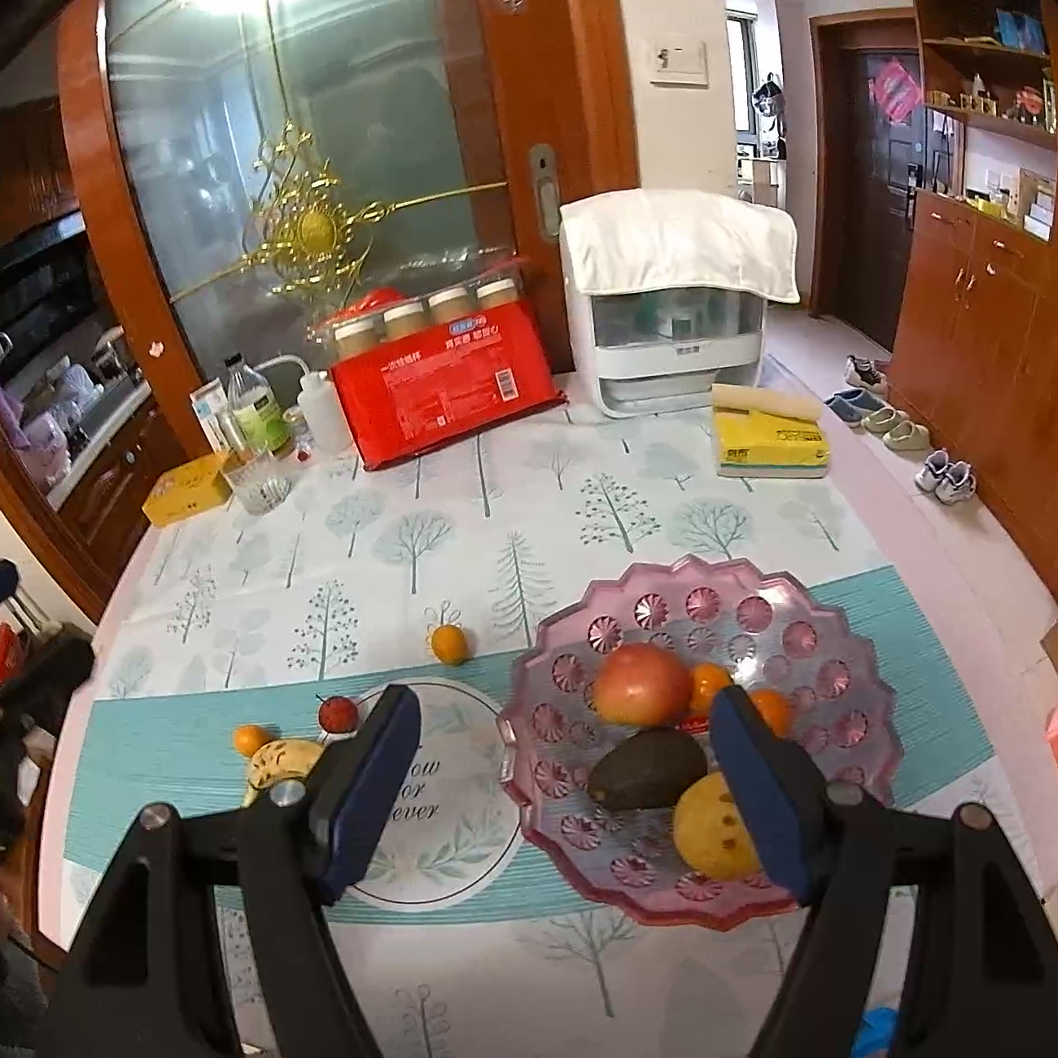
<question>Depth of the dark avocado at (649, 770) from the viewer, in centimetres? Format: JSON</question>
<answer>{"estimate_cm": 29.5}</answer>
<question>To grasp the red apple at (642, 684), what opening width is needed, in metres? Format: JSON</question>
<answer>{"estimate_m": 0.071}</answer>
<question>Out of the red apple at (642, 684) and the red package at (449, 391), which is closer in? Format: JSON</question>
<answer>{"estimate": "red apple"}</answer>
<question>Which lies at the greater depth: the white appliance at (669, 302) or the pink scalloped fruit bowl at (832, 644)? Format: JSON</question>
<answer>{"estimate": "white appliance"}</answer>
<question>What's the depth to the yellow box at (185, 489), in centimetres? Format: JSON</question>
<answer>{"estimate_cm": 62.8}</answer>
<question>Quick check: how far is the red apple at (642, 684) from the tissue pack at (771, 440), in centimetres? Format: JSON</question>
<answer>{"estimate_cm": 34.2}</answer>
